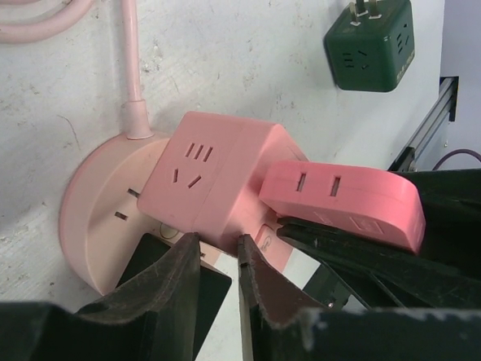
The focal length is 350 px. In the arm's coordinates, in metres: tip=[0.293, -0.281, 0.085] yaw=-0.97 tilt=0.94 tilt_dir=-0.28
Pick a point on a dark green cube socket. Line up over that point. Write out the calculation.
Dark green cube socket: at (369, 48)
Where the gripper would land: (217, 239)
Error right in the picture: about 0.213 m
Error up in the picture: about 0.087 m
Picture right, in the arm's axes = (cos(yaw), sin(yaw)) = (cos(-0.97), sin(-0.97)) = (0.565, -0.825)
Picture up, in the arm's axes = (-sin(yaw), cos(yaw)) = (0.825, 0.565)
Move = error right * picture right + error up * picture up = 0.213 * (0.565, -0.825) + 0.087 * (0.825, 0.565) = (0.192, -0.127) m
New position = tip + move = (0.293, -0.281) + (0.192, -0.127) = (0.485, -0.408) m
Length of the move = sqrt(0.192^2 + (-0.127)^2) = 0.230 m
Lined up before moving (within 0.02 m)? 0.230 >= 0.02, so no
